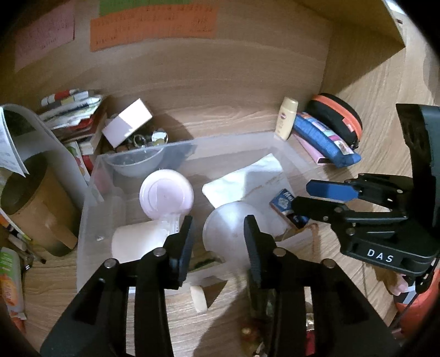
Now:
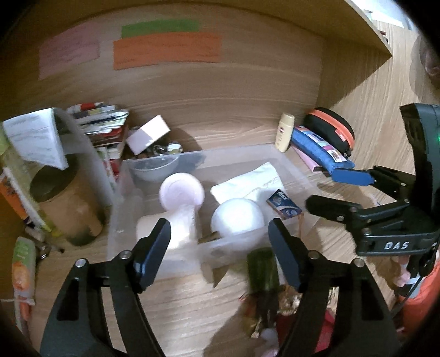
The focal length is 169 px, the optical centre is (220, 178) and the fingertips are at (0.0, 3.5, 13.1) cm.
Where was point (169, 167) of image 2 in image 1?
[152, 161]
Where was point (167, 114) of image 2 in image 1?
[152, 98]
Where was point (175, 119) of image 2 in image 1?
[161, 102]
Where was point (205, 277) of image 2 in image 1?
[198, 296]
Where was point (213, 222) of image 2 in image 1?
[205, 231]
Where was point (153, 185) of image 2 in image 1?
[136, 181]
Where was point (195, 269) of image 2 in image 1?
[186, 286]
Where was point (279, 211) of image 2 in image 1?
[286, 217]
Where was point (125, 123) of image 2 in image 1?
[100, 111]
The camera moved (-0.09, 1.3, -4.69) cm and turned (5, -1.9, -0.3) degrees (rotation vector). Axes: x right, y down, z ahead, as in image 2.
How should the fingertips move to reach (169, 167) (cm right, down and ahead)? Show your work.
Same point in image 1: (152, 161)
Lens distortion: too large to triangulate
Depth: about 26.0 cm
Right of the camera: about -8.1 cm
Down from the camera: about -1.7 cm
From the fingertips = (right, down, depth) - fingertips = (-8.1, -1.7, 26.0) - (0.0, 3.5, 13.1) = (-8.1, -5.2, 12.9) cm
Is that point where the fingertips would close? no
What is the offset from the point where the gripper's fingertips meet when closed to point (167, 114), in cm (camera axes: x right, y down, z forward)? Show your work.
Same point in image 1: (152, 98)
Lens distortion: too large to triangulate
Depth: about 31.4 cm
Right of the camera: about -10.7 cm
Down from the camera: about -12.8 cm
From the fingertips = (right, down, depth) - fingertips = (-10.7, -12.8, 31.4) - (0.0, 3.5, 13.1) = (-10.7, -16.3, 18.3) cm
Is that point where the fingertips would close? no
